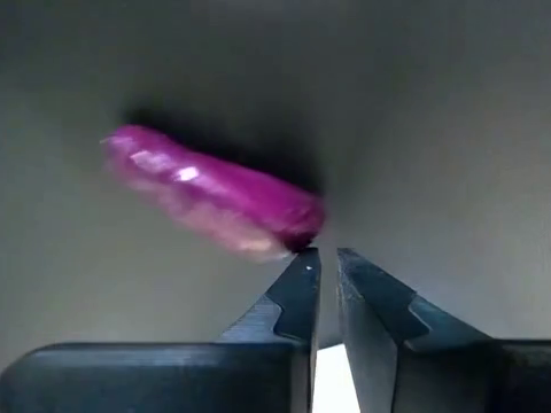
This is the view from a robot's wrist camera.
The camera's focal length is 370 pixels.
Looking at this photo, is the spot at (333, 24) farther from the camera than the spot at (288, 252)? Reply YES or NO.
NO
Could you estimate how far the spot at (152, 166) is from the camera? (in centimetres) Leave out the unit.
8.9
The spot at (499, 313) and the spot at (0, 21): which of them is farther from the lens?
spot at (499, 313)
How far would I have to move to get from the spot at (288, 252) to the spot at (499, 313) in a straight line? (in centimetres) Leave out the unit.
9.5
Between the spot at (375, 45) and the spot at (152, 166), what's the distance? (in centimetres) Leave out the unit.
5.6
